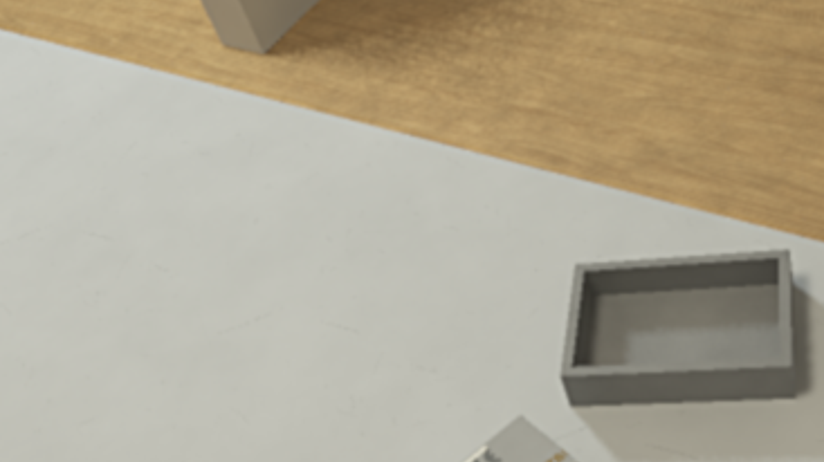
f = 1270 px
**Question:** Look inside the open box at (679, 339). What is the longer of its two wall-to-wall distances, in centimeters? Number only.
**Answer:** 8

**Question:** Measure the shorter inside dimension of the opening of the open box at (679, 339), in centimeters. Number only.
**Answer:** 5

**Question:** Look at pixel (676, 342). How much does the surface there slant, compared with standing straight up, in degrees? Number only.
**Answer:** 90

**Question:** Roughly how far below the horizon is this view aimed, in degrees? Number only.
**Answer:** 41

